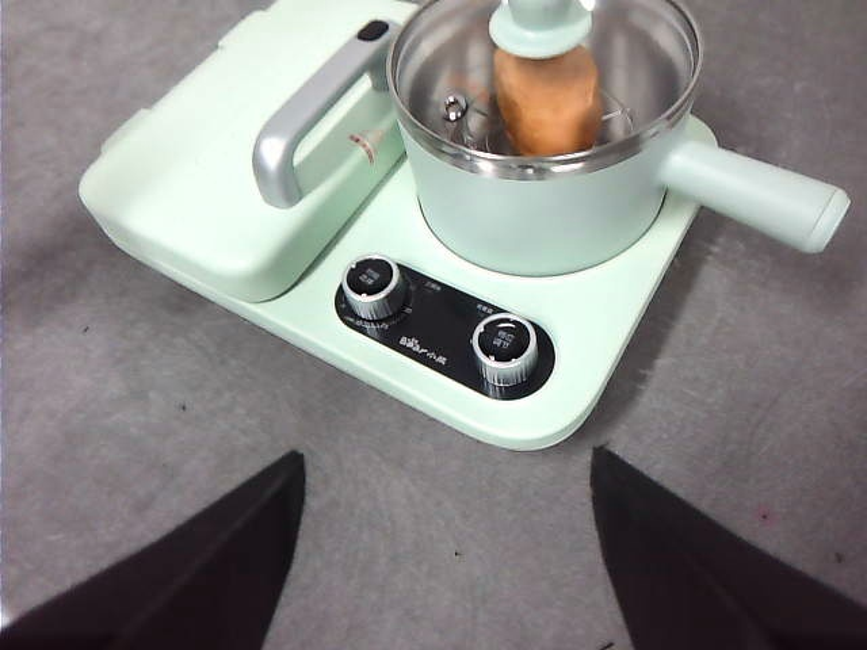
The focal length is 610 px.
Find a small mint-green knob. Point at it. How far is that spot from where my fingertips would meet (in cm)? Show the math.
Where the fingertips would meet: at (449, 469), depth ≈ 12.3 cm
Small mint-green knob: at (529, 27), depth ≈ 28.8 cm
Ahead = object depth - fingertip depth = 28.8 - 12.3 = 16.5 cm
Right of the fingertips ≈ 3.9 cm
Down from the fingertips ≈ -16.8 cm
Total distance = √(ahead² + right² + down²) = √(16.5² + 3.9² + (-16.8)²) = 23.9 cm
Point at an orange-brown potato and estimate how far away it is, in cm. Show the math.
Location: (549, 100)
Opposite edges: (499, 102), (601, 100)
Apparent span = √((601 - 499)² + (102 - 100)²) = 102 px
Real span ≈ 5.2 cm
Depth = focal length × real span / apparent span = 610 × 5.2 / 102 = 31.1 cm
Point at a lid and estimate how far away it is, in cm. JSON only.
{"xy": [642, 41], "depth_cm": 33.0}
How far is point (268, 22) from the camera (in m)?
0.459
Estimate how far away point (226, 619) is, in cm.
9.0
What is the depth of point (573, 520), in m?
0.331
